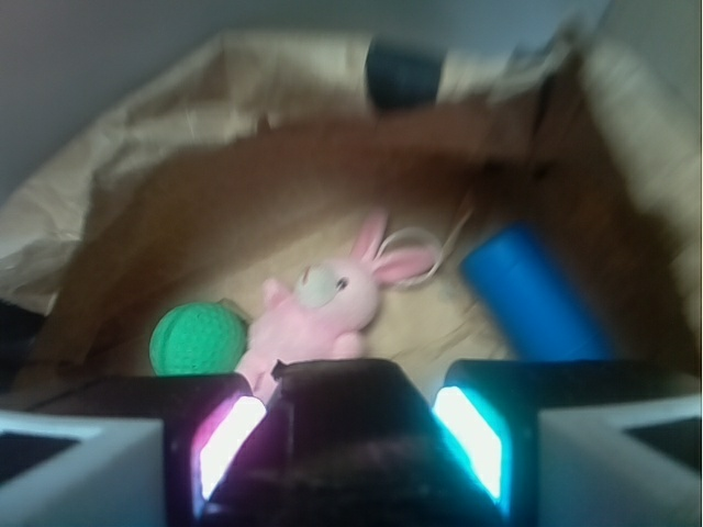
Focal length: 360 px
Give a pixel on the green ball, and its distance along the optical axis in cm.
=> (x=198, y=339), 15.7 centimetres
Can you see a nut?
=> nope
